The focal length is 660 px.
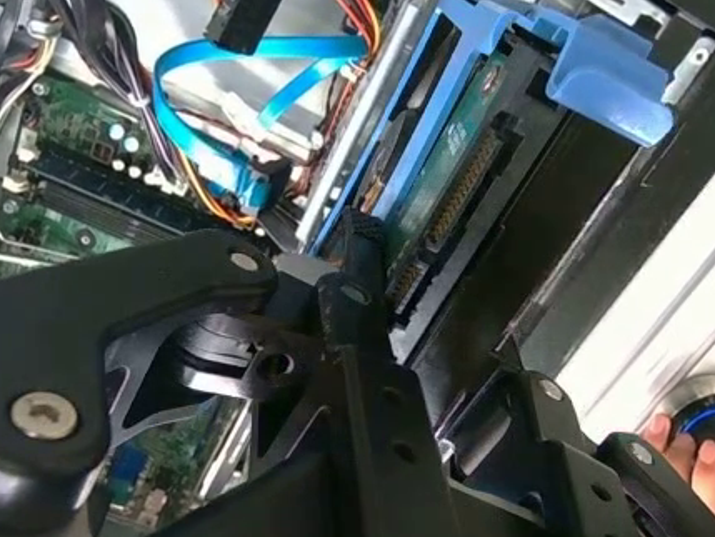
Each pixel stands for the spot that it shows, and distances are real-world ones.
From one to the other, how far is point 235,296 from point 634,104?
68 mm

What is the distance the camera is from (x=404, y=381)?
0.095 metres

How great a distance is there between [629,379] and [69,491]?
0.446m

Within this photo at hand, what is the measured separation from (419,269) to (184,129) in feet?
0.320

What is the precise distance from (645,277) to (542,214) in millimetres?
333

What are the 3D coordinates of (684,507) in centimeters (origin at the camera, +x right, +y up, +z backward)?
(5.4, -3.9, -10.4)

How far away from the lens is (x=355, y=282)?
12.6cm

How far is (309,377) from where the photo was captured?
104 mm

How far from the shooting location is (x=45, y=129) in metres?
0.358

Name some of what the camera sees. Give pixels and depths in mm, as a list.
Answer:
- disk (445, 145): 142 mm

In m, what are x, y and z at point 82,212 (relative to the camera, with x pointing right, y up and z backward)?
(-0.152, 0.030, -0.371)

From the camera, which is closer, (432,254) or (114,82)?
(432,254)

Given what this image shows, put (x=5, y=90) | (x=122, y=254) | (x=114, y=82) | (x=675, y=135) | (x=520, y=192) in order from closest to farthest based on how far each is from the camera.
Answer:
(x=122, y=254)
(x=520, y=192)
(x=675, y=135)
(x=114, y=82)
(x=5, y=90)

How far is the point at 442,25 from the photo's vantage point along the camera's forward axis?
171mm

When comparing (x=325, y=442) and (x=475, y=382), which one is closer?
(x=325, y=442)

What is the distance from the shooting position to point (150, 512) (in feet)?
1.449

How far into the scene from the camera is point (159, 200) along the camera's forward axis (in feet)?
1.187

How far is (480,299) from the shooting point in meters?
0.126
